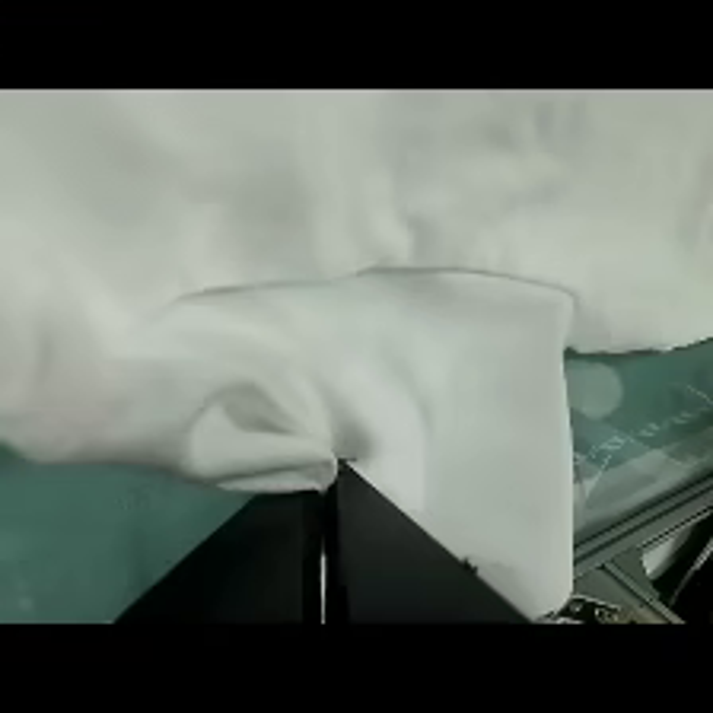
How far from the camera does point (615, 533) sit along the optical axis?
0.414m
